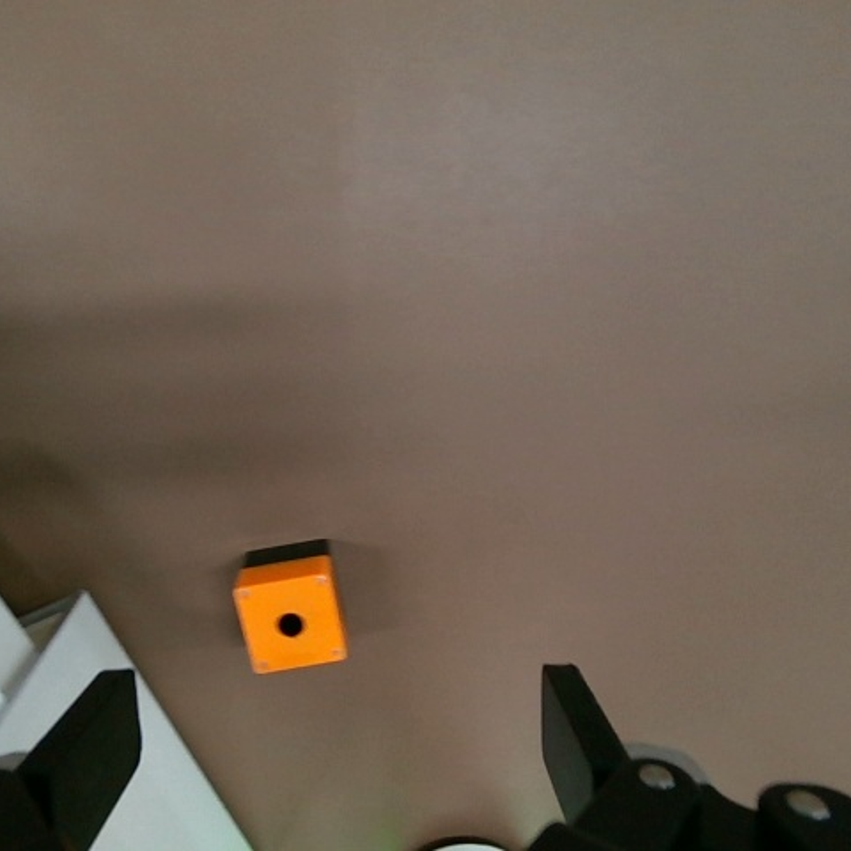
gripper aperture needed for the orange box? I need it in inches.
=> 2.9 in
